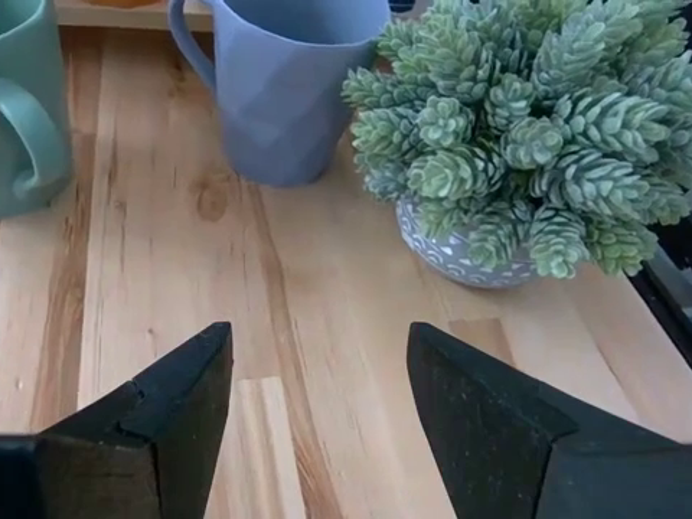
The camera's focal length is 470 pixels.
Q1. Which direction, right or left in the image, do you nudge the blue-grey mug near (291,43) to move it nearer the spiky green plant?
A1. Right.

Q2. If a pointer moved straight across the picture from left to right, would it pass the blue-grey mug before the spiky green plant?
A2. Yes.

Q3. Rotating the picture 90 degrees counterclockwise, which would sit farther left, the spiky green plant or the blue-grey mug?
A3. The blue-grey mug.

